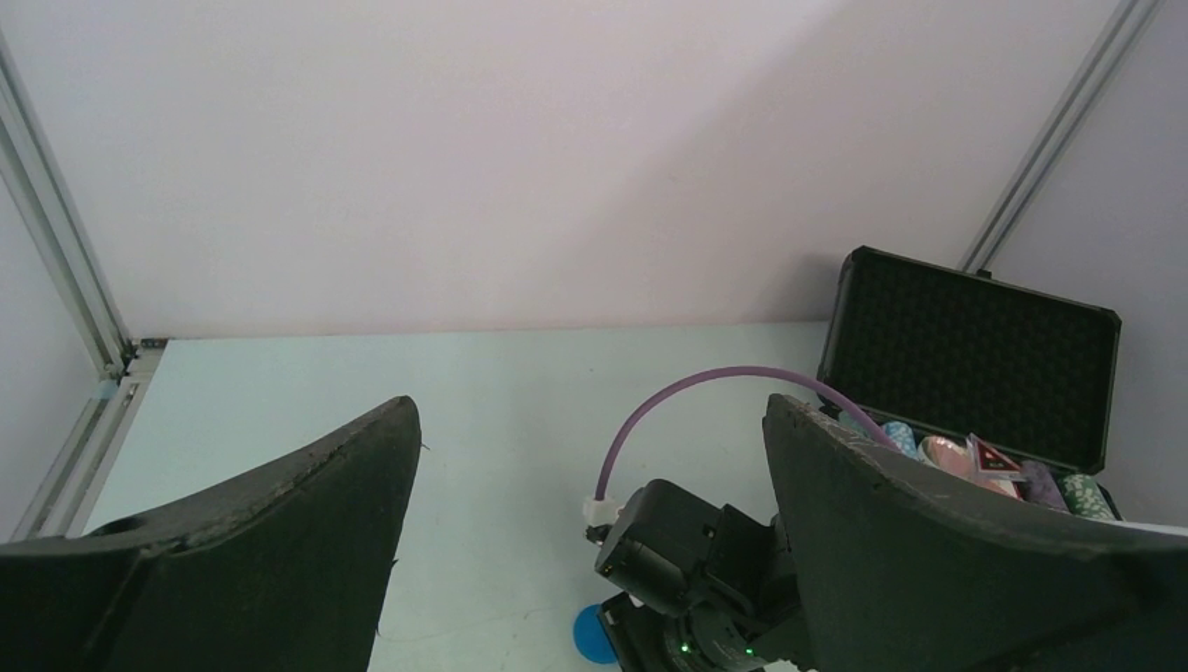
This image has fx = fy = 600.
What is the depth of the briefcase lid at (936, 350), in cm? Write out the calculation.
True size ≈ 33.5 cm
Edge pixels: (831, 323), (1111, 395)
Apparent size = √((1111 - 831)² + (395 - 323)²) = 289 px
Depth = focal length × true size / apparent size = 600 × 33.5 / 289 = 69.6 cm
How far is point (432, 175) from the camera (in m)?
0.662
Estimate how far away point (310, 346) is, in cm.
73.3
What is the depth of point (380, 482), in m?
0.121
